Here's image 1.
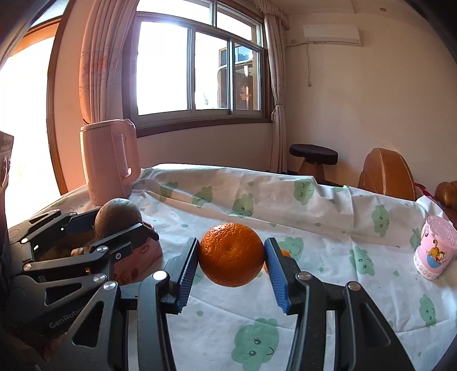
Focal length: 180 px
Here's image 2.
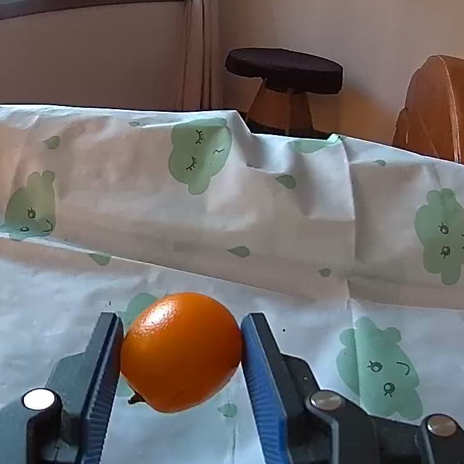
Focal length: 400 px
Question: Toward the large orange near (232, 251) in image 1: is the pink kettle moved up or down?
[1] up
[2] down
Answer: [2]

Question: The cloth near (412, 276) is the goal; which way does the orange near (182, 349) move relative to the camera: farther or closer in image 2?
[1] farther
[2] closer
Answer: [1]

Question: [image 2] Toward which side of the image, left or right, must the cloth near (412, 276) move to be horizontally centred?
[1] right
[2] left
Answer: [2]

